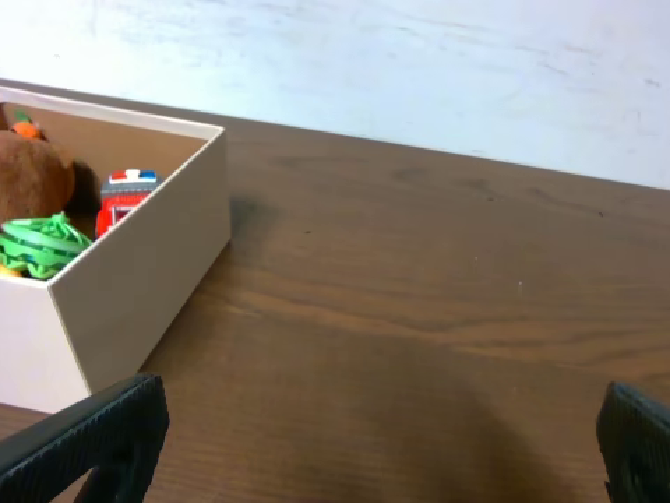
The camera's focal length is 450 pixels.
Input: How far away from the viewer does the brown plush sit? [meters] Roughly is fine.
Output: The range from the camera to the brown plush is 0.28 meters.
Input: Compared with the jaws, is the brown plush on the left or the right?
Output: Relative to my fingers, the brown plush is on my left.
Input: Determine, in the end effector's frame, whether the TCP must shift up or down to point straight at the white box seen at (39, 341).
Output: In the gripper's frame, the vertical direction toward the white box seen at (39, 341) is down.
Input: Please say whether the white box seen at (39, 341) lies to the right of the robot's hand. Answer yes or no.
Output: No
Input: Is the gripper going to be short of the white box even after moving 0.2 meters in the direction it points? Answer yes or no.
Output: No
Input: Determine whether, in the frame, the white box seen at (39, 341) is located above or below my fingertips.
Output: The white box seen at (39, 341) appears above the fingertips in the frame.
